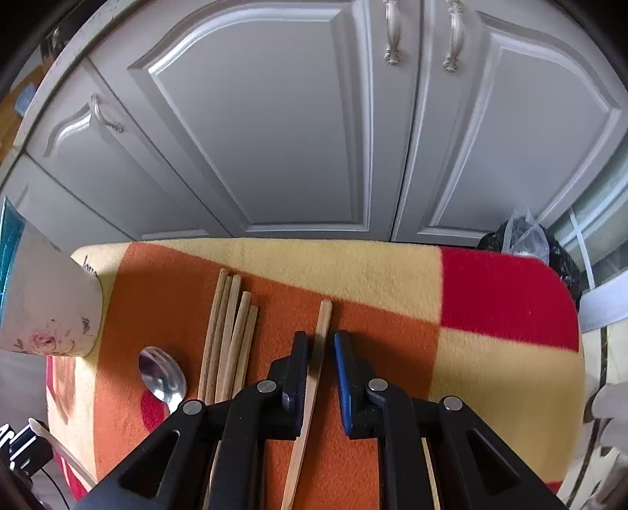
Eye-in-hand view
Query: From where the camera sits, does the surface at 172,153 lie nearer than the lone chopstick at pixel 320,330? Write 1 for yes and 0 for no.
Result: 0
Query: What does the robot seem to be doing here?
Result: It seems to be picking up thin wooden sticks from the cloth-covered surface.
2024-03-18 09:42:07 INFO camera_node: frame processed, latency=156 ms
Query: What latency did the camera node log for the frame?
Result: The camera node logged a latency of 156 ms.
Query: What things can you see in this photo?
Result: Wooden sticks, a metal spoon, a floral cup, a colourful cloth, cabinets, a plastic bag and black gripper jaws.
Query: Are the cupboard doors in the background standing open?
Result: No, they're closed.
